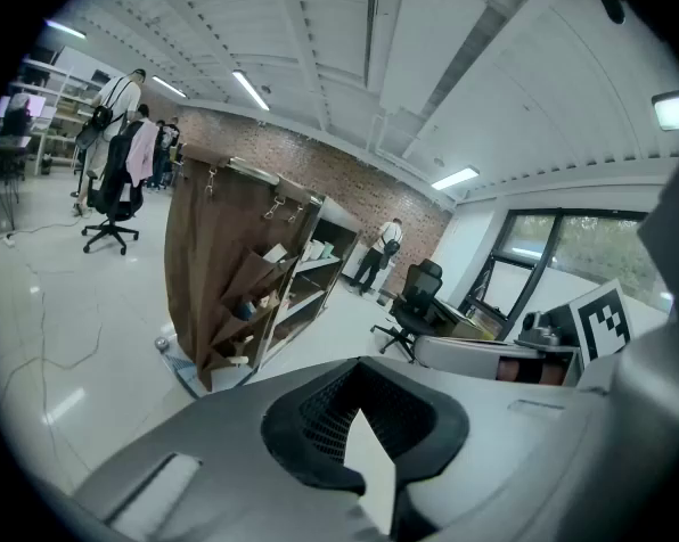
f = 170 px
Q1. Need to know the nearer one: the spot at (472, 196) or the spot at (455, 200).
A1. The spot at (472, 196).

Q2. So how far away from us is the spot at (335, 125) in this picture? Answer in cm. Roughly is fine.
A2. 289 cm.

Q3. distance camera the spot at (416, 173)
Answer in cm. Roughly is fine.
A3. 294 cm.

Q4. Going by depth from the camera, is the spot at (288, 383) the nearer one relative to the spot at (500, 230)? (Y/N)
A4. Y.

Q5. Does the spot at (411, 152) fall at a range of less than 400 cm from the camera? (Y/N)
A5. Y.

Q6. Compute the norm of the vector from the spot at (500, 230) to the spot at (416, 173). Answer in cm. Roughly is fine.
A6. 190 cm.

